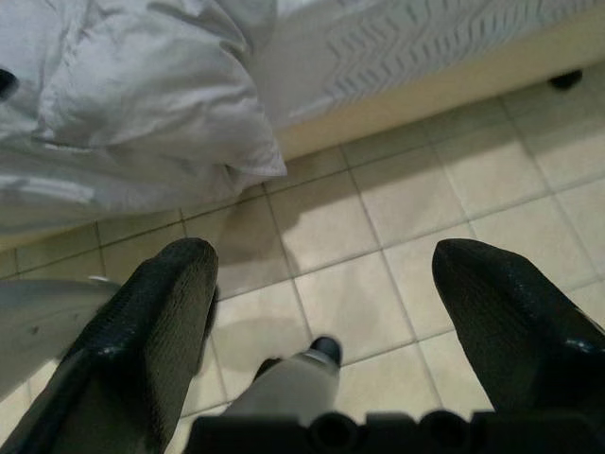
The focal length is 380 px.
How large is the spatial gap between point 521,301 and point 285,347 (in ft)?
2.224

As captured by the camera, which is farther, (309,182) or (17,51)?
(309,182)

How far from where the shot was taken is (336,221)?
30.05 inches

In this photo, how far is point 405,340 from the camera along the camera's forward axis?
0.695m

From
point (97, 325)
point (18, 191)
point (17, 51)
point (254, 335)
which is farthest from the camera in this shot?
point (254, 335)

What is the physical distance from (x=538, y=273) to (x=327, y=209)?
0.697 metres

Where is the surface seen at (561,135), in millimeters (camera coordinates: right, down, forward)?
(559, -189, 820)

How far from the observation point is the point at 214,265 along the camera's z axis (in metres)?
0.104

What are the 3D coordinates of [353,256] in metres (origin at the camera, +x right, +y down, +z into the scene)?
(0.099, 0.065, 0.744)

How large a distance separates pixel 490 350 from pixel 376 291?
663mm

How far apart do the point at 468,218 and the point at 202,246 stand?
29.72 inches

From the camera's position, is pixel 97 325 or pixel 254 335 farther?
pixel 254 335

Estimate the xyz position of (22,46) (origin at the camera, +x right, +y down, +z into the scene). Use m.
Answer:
(-0.265, -0.167, 0.363)

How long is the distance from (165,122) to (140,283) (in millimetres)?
351

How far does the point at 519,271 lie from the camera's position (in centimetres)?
7.4

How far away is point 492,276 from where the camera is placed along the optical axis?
7.6 cm

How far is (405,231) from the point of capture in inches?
29.70

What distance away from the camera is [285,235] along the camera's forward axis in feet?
2.498

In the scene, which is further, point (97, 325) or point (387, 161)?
point (387, 161)

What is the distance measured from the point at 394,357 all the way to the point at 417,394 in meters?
0.071

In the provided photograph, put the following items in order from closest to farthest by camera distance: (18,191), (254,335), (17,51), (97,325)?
1. (97,325)
2. (17,51)
3. (18,191)
4. (254,335)

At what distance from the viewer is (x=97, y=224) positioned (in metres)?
0.787

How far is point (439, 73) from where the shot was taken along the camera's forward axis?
1.907 ft
